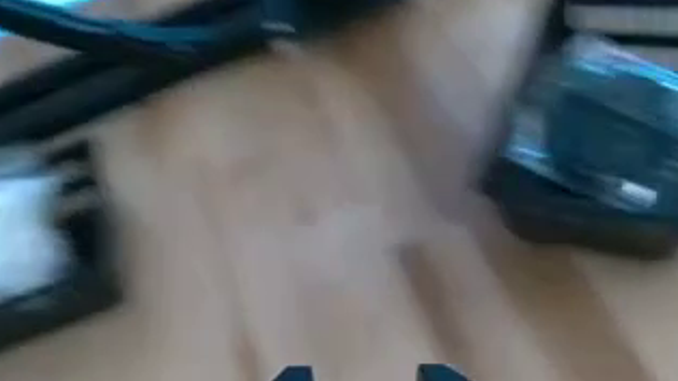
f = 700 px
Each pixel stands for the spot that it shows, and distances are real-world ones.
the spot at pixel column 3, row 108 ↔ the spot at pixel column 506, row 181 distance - 41.7 cm
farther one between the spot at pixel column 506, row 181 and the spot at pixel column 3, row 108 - the spot at pixel column 3, row 108
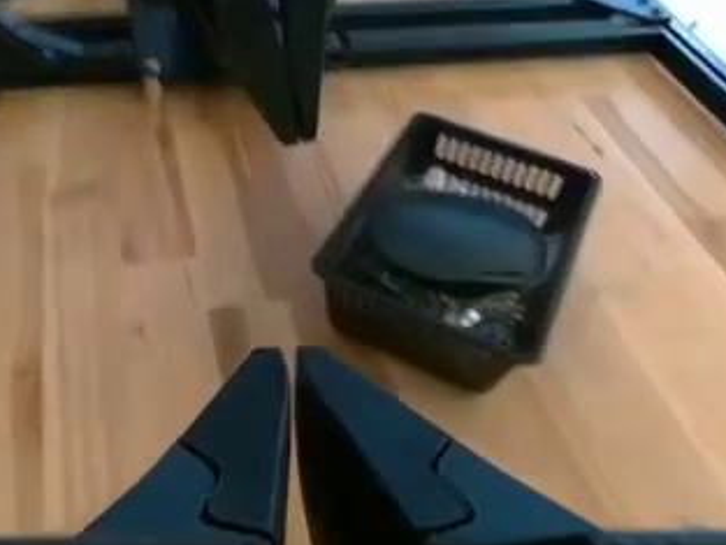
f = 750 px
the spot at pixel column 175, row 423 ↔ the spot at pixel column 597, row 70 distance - 45.8 cm
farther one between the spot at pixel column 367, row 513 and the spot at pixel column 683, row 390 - the spot at pixel column 683, row 390
